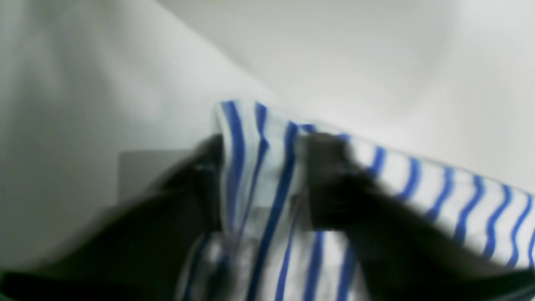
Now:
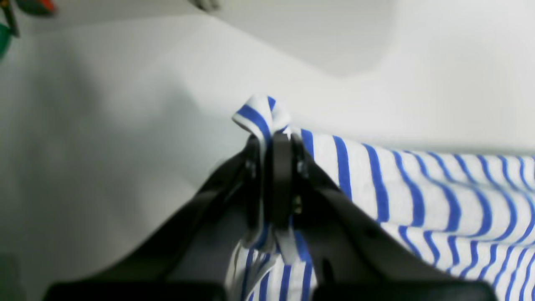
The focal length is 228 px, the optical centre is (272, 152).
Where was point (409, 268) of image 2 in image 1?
on the gripper
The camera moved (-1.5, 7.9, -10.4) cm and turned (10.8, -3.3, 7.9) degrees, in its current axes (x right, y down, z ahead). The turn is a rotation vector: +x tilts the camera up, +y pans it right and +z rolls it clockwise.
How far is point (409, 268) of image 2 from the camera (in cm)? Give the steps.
Same point in image 1: it moves with the camera, so can't triangulate
Estimated depth: about 5.2 cm
